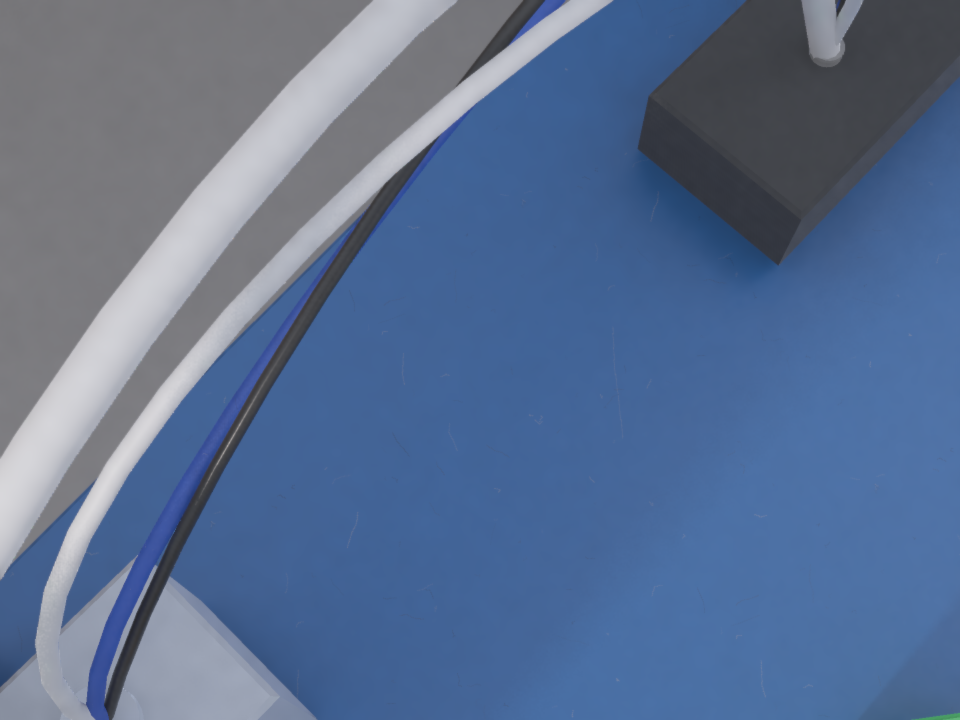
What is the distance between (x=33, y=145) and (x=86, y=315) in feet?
0.690

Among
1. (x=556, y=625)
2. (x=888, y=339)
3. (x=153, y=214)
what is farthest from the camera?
(x=153, y=214)

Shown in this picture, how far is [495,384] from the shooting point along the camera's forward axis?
1.896ft

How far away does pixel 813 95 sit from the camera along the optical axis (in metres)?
0.562

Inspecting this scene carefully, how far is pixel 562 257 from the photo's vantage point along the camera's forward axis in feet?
1.954

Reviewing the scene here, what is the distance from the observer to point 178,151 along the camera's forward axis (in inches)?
60.12

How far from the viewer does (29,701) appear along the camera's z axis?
0.438 metres

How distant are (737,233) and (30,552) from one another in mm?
317

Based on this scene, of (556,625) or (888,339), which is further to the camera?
(888,339)

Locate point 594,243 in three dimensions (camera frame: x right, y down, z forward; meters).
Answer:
(0.048, -0.049, 0.597)

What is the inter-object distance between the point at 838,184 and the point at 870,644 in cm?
18.0

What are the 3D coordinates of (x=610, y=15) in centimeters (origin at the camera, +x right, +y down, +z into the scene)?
(5.8, -15.4, 63.2)

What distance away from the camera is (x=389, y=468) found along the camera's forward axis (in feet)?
1.861

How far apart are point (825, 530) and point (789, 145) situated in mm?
152

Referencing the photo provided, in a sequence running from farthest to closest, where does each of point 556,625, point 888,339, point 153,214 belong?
point 153,214 > point 888,339 > point 556,625

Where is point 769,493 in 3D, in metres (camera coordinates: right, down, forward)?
(0.115, 0.053, 0.563)

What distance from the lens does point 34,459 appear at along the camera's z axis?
0.877 feet

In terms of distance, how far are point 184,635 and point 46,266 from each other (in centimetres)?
111.9

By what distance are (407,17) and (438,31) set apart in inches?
51.33

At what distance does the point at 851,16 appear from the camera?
0.534 metres

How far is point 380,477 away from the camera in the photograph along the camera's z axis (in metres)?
0.566

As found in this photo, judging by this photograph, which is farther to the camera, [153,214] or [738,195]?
[153,214]
